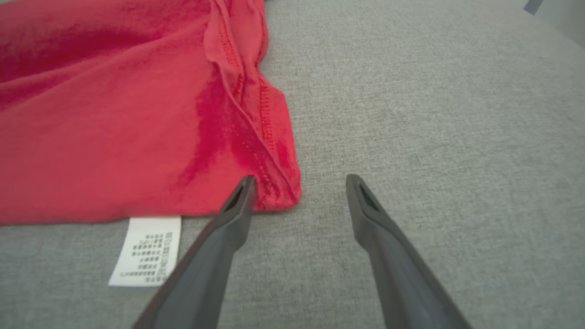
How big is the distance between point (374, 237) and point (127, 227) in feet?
0.351

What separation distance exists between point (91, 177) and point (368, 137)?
14.5cm

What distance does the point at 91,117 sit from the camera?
133 mm

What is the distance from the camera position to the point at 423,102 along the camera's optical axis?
13.6 centimetres

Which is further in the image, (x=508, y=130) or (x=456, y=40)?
(x=456, y=40)

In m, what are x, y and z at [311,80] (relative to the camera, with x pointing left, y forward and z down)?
(-0.013, 0.150, -0.056)

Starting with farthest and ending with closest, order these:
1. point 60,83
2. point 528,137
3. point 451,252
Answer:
point 60,83 > point 528,137 > point 451,252

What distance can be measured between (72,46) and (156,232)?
163 mm

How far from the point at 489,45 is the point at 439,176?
0.477 ft

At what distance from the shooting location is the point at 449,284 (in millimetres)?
87

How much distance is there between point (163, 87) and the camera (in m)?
0.145

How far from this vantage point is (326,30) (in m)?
0.185

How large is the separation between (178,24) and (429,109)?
0.192 m

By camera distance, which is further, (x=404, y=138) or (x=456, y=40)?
(x=456, y=40)

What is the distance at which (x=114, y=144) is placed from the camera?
0.123 meters

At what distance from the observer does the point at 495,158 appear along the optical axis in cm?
11.4

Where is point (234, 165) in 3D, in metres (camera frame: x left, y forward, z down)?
(0.030, 0.115, 0.001)

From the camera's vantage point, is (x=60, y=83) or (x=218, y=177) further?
(x=60, y=83)

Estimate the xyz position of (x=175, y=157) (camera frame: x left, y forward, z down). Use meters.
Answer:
(0.060, 0.116, -0.003)

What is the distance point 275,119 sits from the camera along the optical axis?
0.419 feet

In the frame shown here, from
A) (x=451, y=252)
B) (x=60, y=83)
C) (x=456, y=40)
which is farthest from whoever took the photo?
(x=456, y=40)

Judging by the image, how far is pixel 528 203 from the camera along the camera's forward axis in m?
0.100

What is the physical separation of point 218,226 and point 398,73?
0.147 m
